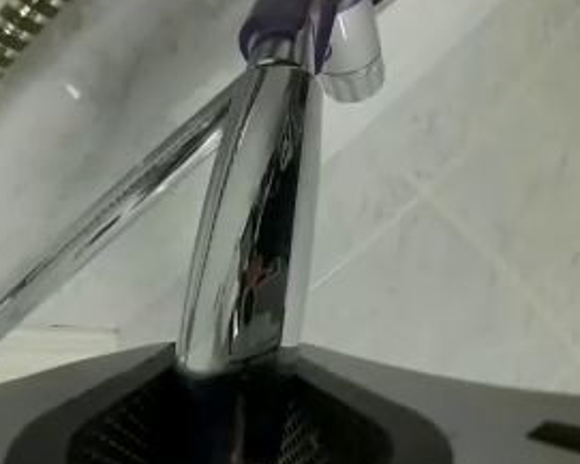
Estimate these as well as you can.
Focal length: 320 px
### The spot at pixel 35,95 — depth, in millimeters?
120 mm.

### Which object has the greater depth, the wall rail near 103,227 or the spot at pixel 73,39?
The wall rail near 103,227.

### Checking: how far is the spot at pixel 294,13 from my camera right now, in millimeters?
102 mm.

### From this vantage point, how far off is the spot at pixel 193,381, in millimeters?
90 mm.

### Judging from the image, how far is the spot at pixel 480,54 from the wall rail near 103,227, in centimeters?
47.7 cm.

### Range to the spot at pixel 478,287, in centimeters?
31.5 cm.

